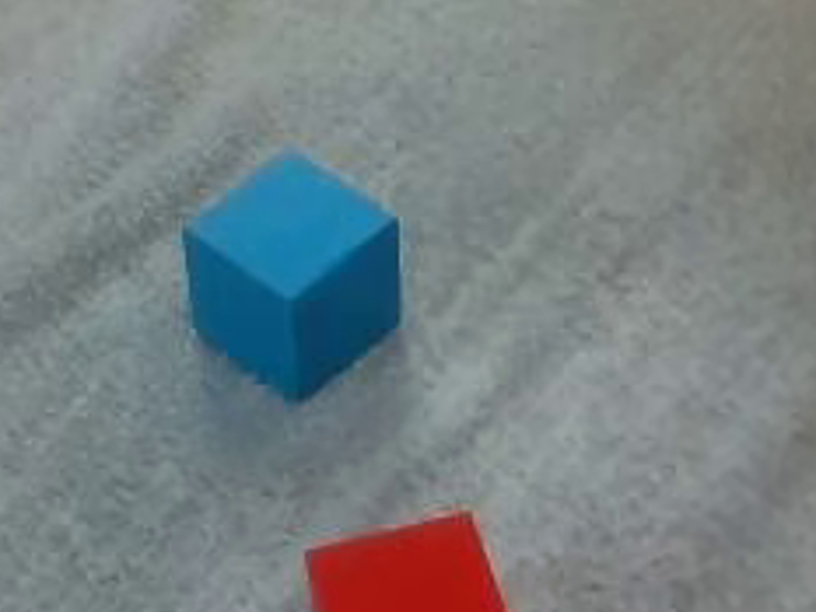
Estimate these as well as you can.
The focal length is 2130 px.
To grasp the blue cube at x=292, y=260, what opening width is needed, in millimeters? 55
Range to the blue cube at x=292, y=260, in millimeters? 522
